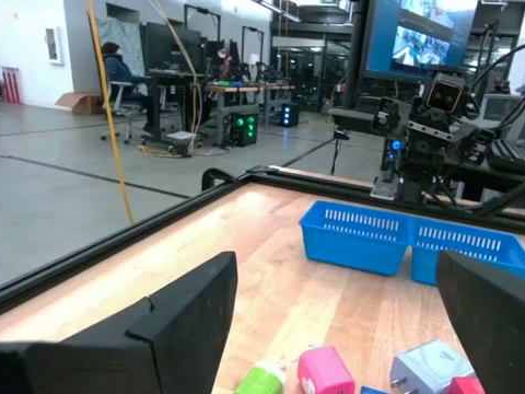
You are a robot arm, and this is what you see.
If you read the photo like a line of English text, does the blue tray near (357, 236) come before or after the middle?
a. before
b. after
Answer:
b
Turned upside down by a half turn, would the image show the blue tray near (357, 236) in its right half?
a. yes
b. no
Answer:
b
